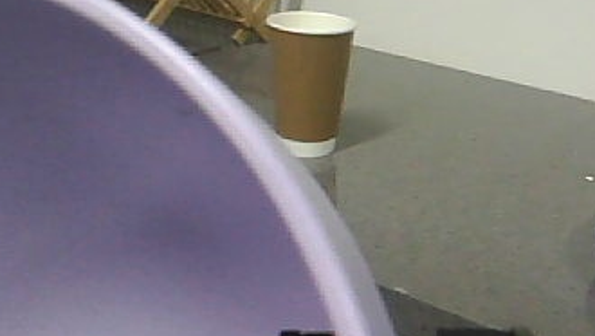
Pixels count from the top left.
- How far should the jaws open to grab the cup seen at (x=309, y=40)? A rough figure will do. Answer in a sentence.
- The cup seen at (x=309, y=40) measures 3 inches across.
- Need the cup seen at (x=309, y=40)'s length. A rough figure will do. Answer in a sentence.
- The object referred to as the cup seen at (x=309, y=40) is roughly 6 inches long.
